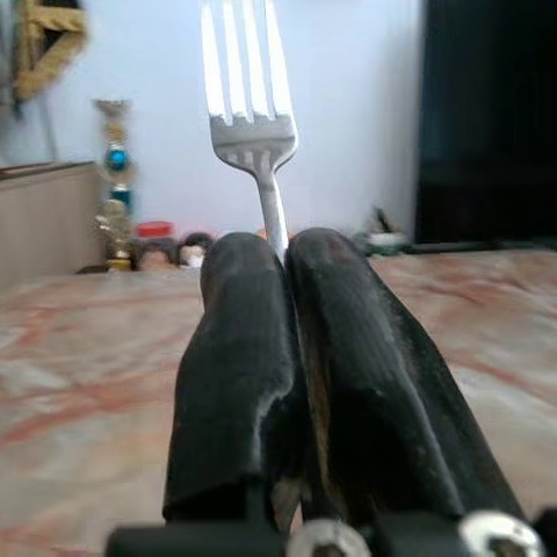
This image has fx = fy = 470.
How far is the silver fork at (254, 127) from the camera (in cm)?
11.9
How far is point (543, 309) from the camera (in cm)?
51.5
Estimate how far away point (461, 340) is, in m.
0.457
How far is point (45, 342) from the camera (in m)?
0.536
